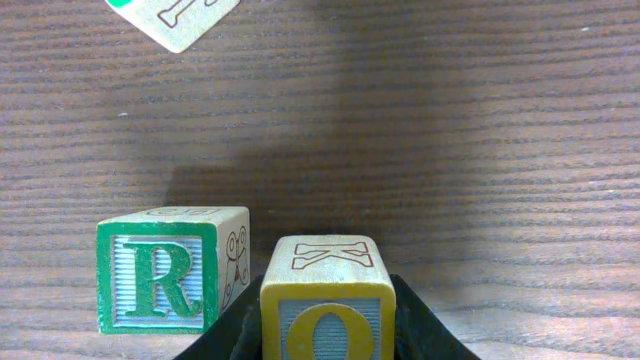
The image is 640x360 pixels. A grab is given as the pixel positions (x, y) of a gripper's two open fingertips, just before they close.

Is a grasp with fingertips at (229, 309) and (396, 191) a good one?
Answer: No

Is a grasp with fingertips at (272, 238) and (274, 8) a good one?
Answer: No

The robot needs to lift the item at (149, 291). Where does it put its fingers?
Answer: [[90, 256], [308, 271]]

